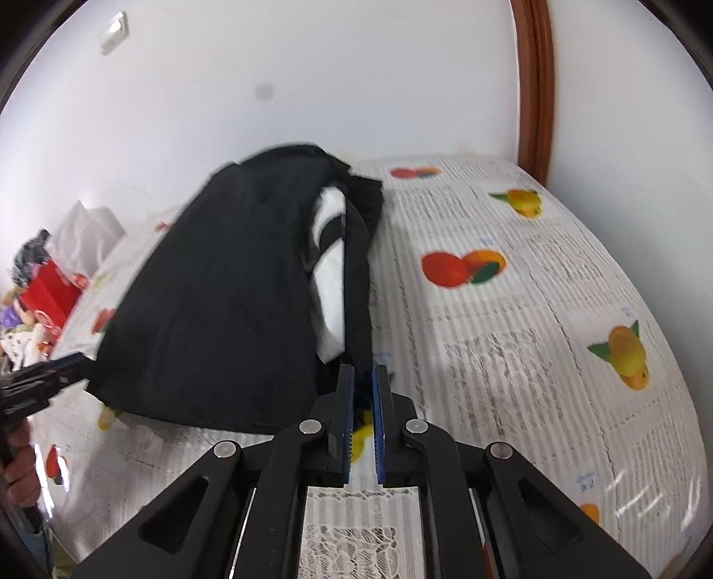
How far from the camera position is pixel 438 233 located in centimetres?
28.9

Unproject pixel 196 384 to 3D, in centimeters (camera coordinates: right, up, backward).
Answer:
(-9.8, -4.9, -13.9)

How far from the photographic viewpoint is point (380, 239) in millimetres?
295

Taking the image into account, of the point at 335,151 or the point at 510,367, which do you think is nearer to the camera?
the point at 510,367

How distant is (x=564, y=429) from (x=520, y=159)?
547 mm

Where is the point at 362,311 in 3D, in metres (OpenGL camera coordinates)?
(0.001, -0.005, -0.157)

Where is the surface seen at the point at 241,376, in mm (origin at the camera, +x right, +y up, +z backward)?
(-64, -40, -135)

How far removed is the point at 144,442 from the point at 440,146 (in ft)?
2.077

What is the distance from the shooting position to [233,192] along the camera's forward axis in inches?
10.36

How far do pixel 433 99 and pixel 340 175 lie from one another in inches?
12.46

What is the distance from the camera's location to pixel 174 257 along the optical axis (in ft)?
0.720

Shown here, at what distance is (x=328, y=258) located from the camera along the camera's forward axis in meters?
0.172

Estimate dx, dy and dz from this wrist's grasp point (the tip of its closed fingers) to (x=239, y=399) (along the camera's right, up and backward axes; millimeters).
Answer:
(-67, -16, -3)

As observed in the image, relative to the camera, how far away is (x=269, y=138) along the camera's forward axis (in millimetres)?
449

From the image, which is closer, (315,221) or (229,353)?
(229,353)

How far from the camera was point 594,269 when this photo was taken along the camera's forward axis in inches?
8.67

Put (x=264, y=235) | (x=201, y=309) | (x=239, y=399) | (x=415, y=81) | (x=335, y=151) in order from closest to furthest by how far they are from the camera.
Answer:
1. (x=239, y=399)
2. (x=201, y=309)
3. (x=264, y=235)
4. (x=415, y=81)
5. (x=335, y=151)

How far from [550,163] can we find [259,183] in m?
0.531

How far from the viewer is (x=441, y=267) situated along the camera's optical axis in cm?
25.2

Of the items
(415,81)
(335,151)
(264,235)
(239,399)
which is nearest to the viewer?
(239,399)

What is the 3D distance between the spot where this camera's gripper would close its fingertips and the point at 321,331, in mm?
35

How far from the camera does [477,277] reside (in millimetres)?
236

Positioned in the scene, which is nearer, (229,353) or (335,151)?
(229,353)

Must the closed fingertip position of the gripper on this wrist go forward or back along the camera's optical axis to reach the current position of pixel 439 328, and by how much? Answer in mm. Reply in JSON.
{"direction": "forward", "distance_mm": 77}

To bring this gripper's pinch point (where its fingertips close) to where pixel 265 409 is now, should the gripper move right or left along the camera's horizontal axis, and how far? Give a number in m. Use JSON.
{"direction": "left", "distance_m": 0.050}

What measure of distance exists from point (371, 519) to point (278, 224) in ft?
0.696

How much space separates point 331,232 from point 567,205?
0.479 meters
